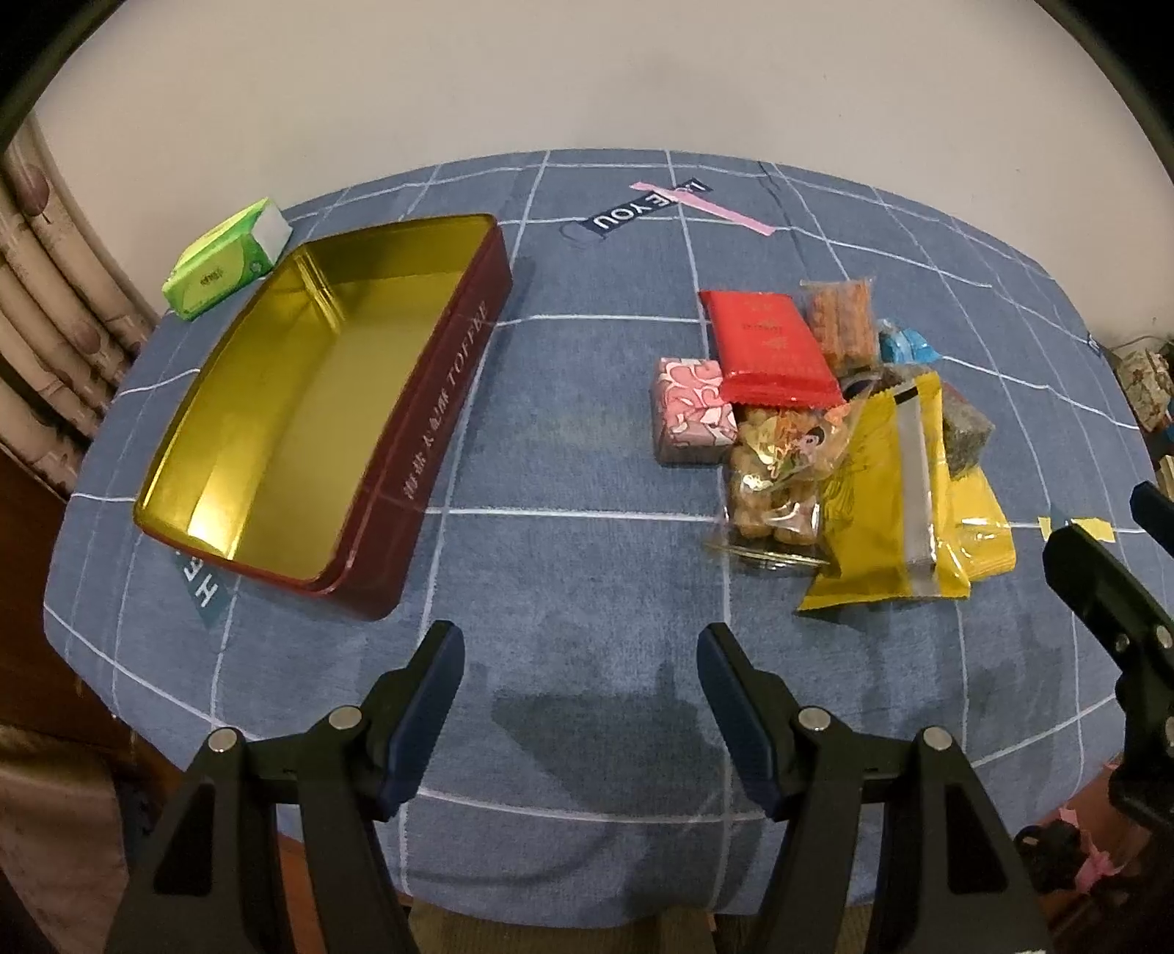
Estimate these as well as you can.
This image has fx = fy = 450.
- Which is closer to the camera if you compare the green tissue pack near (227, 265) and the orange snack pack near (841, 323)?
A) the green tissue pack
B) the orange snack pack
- B
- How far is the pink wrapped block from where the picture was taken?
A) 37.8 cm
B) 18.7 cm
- B
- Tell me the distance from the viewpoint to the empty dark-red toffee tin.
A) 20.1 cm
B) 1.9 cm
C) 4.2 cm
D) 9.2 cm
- A
